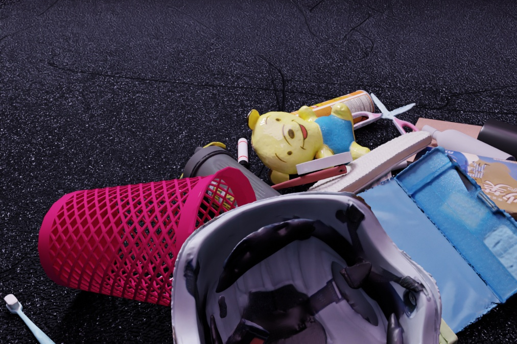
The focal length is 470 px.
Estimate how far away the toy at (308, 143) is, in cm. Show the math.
Edge pixels: (252, 148), (352, 116)
True size ≈ 19.6 cm
Size in pixels = √((352 - 252)² + (148 - 116)²) = 105 px
Distance from the camera = focal length × true size / size in pixels = 470 × 19.6 / 105 = 87.7 cm
